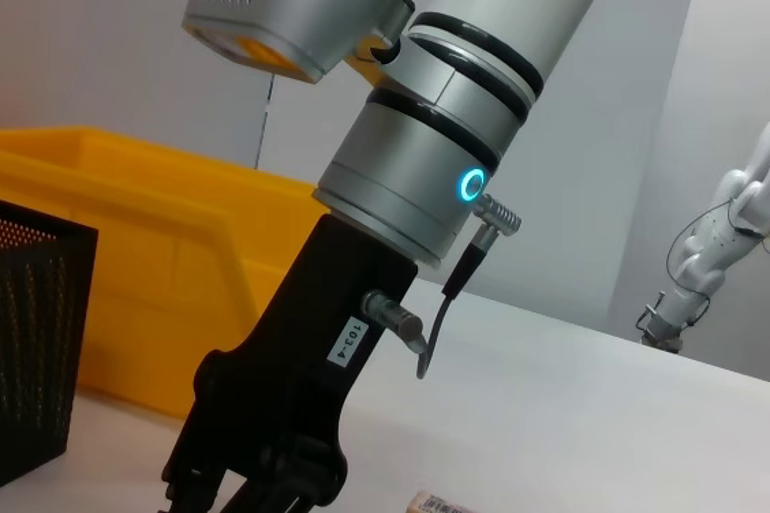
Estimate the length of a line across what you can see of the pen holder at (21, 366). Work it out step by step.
Physical size ≈ 11.7 cm
Opposite edges: (35, 212), (35, 468)
Apparent size = 468 − 212 = 256 px
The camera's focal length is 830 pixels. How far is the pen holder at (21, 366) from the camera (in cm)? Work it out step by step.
Depth = focal length × physical size ÷ apparent size = 830 × 11.7 ÷ 256 = 37.9 cm
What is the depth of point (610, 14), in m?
0.813
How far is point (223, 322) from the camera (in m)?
0.431
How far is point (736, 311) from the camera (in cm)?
248.4
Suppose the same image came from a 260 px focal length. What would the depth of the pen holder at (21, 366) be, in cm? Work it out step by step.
Depth = focal length × physical size ÷ apparent size = 260 × 11.7 ÷ 256 = 11.9 cm
